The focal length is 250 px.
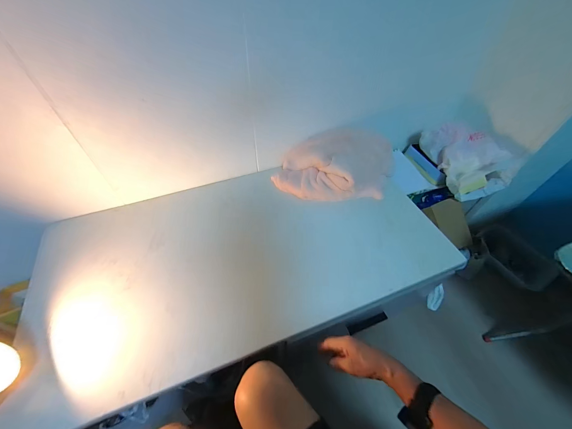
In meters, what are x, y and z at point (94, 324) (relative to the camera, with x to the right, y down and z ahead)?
(-0.387, 0.222, 0.500)

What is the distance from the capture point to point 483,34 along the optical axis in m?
0.68

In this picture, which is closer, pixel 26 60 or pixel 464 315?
pixel 26 60

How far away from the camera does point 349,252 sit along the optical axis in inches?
24.80

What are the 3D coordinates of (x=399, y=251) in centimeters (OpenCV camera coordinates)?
(28.3, 9.2, 61.6)

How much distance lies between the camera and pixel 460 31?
70.4 centimetres

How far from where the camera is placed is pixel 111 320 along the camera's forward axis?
512 mm

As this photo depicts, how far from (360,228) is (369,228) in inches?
0.97

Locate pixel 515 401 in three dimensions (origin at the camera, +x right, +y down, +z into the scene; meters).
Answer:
(0.767, 0.627, 0.826)

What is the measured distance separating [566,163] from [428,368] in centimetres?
88.9

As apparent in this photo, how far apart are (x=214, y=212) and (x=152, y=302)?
269mm

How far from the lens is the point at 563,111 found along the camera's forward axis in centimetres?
66.2

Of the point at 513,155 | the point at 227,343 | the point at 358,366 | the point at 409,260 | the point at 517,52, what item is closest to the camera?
the point at 358,366

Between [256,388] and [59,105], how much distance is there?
66.7 centimetres

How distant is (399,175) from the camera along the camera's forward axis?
92.3 cm

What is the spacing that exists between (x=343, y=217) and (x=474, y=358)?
0.75 m

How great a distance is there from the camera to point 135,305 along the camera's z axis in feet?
1.76

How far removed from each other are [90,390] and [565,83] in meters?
1.26

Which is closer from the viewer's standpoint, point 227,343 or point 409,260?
point 227,343

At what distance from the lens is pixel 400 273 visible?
0.59 meters

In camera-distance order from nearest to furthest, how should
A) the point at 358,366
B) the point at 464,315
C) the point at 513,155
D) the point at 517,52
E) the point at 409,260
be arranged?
the point at 358,366 < the point at 409,260 < the point at 517,52 < the point at 513,155 < the point at 464,315

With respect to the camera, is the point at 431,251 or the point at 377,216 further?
the point at 377,216

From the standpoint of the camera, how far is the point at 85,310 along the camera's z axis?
510mm
